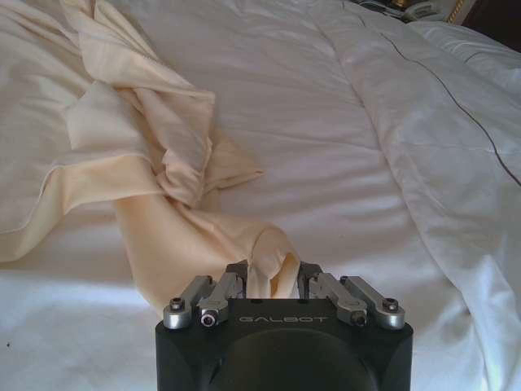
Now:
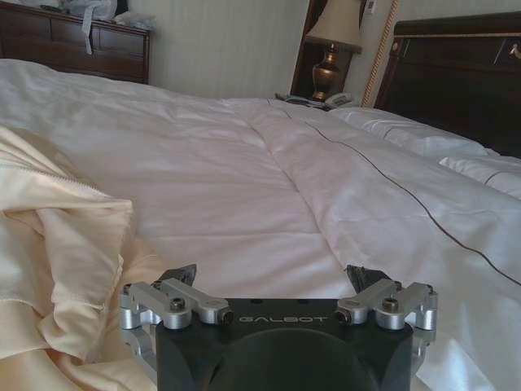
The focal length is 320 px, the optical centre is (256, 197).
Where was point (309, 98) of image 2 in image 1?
[387, 5]
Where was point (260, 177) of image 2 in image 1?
[327, 87]
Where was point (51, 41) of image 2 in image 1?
out of view
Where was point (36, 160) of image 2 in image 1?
[134, 40]
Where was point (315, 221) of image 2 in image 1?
[377, 138]
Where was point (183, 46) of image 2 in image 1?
out of view
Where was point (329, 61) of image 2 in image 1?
out of view
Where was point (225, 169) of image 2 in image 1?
[295, 74]
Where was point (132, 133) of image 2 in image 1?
[204, 23]
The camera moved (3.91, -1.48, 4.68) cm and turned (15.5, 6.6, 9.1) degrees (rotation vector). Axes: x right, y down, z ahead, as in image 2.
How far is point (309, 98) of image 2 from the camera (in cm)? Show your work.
Match in image 1: (387, 5)
Lens distortion: small
Without the rotation = (387, 5) rotated by (-15.5, -6.6, -9.1) degrees = (313, 100)
Disparity in x = 313 − 309 = 4 px, too small to triangulate
Depth ≈ 247.5 cm
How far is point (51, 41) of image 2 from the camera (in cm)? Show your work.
Match in image 1: out of view, so can't triangulate
Depth ≈ 261.9 cm
